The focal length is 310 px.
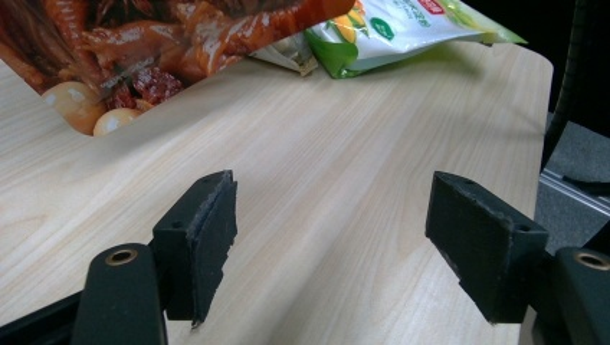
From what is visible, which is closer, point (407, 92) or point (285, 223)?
point (285, 223)

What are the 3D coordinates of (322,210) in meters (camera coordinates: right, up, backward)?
(0.011, -0.023, -0.191)

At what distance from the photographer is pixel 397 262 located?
177mm

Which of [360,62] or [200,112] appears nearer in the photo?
[200,112]

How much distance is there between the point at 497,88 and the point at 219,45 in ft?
0.90

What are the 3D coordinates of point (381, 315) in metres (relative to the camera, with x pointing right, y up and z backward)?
(0.039, -0.072, -0.158)

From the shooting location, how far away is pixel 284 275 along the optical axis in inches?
6.43

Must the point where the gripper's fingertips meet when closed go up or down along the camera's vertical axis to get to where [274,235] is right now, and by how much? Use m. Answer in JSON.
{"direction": "down", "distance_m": 0.028}

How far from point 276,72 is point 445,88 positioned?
0.16m

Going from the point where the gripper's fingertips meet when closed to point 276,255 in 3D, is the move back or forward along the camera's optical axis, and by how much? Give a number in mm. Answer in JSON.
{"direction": "forward", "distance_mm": 56}

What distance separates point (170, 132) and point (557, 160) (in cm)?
153.9

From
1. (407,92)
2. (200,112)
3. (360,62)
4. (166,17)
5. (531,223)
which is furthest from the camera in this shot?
(407,92)

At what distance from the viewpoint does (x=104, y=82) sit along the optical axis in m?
0.17

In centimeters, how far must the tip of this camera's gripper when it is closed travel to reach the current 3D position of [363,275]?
7.7

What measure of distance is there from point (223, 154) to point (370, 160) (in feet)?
0.33

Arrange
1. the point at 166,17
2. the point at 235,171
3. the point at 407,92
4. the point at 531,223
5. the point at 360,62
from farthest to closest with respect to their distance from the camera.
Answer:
the point at 407,92, the point at 360,62, the point at 235,171, the point at 166,17, the point at 531,223

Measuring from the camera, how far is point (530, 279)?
0.07 m

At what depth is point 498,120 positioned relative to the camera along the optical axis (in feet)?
0.91

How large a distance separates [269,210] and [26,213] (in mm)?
127

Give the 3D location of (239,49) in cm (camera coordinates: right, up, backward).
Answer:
(-4.0, 7.5, -19.0)

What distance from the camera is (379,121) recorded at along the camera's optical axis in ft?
0.82

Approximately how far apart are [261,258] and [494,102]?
0.26 metres

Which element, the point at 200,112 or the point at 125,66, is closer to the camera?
the point at 125,66

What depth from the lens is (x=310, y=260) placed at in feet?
0.56

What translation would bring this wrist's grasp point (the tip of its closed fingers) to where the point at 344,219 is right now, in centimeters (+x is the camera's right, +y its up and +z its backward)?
(1.4, -2.1, -7.6)

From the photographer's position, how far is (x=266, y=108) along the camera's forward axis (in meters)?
0.24

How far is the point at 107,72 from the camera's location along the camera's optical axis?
6.46 inches
